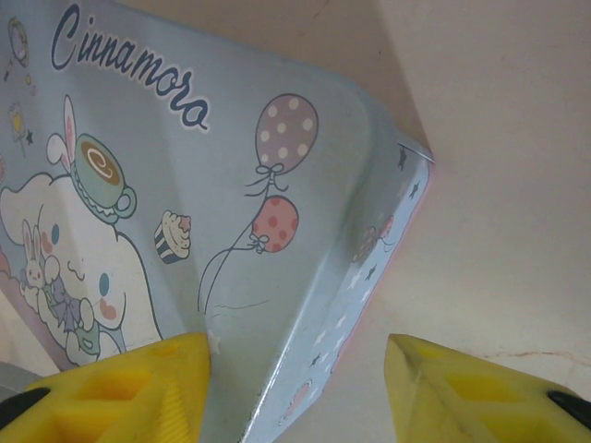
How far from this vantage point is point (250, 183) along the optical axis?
0.081 metres

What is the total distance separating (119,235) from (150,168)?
0.024 meters

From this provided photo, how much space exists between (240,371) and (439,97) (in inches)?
4.42

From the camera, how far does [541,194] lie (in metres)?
0.115

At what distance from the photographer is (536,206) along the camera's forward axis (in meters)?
0.116

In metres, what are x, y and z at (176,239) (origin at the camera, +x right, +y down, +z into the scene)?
(-0.030, 0.005, 0.094)

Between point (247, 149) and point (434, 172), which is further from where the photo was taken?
point (434, 172)

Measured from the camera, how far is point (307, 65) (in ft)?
0.243

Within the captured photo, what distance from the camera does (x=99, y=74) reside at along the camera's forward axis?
0.352 feet

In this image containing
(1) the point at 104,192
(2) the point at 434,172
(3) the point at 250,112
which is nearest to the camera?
(3) the point at 250,112

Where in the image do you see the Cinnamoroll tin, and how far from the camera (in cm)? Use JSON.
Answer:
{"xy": [232, 185], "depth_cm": 8.4}

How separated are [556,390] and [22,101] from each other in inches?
7.01

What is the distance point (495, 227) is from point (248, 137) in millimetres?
91

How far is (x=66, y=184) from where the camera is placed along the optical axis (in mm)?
120

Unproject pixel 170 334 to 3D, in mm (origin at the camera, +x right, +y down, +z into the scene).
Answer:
(-33, 30, 97)

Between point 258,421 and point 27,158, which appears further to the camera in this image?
point 27,158

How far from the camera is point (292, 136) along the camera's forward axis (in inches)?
2.97

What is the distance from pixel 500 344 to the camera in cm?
12.3
